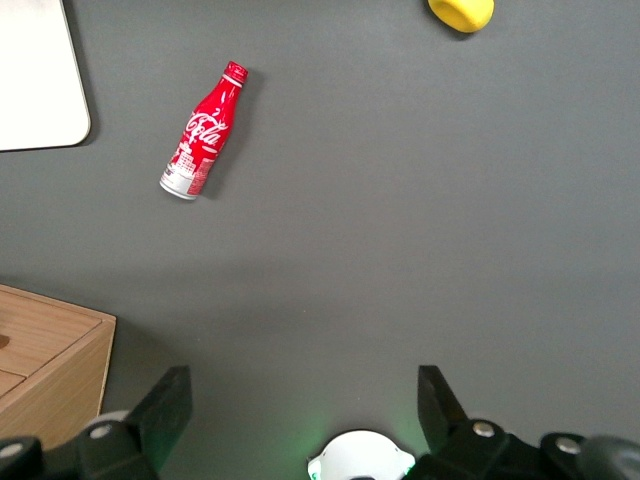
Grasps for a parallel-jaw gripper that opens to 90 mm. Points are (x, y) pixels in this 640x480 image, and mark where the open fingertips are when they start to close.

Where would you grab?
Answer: [[186, 117], [233, 145]]

